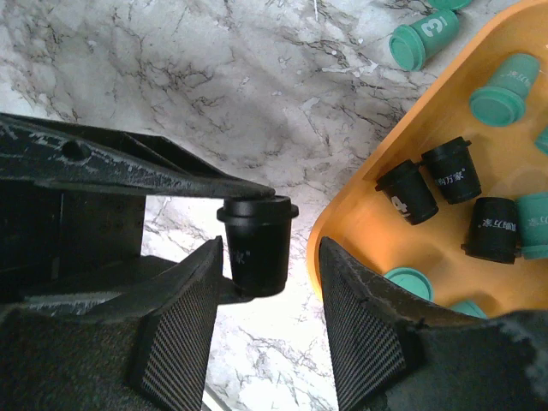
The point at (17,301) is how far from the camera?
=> 0.124 meters.
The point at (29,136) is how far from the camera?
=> 0.115 meters.
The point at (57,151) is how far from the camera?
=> 0.120 meters.
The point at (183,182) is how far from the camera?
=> 0.137 meters.
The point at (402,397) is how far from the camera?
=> 0.062 meters.
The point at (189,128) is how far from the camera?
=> 0.329 meters.
